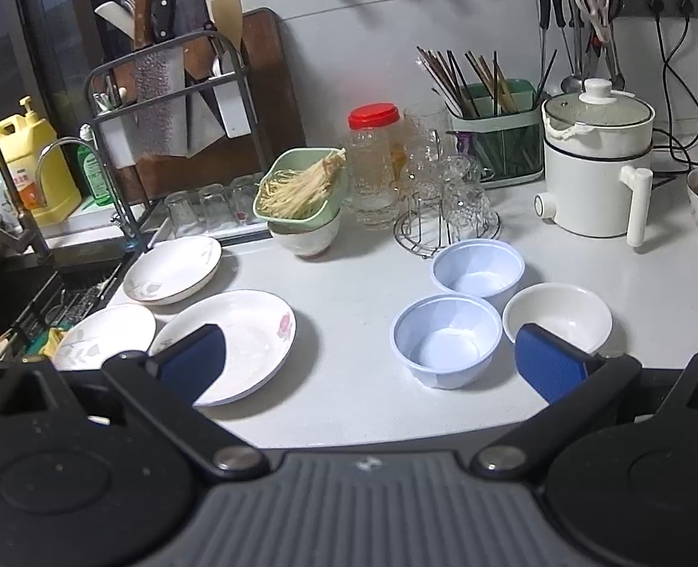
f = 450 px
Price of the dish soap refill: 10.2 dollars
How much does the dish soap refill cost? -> 10.2 dollars
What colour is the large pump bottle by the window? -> The large pump bottle is yellow.
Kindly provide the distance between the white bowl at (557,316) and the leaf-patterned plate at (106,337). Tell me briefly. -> Estimated: 63.4cm.
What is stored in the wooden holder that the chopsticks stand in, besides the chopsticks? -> The chopstick holder isn't wooden; it is a green and white container.
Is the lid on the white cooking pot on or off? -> On the pot
